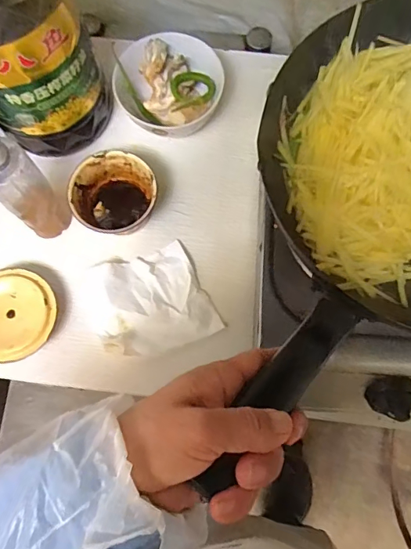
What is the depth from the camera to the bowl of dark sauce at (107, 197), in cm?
58.0
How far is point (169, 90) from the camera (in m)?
0.567
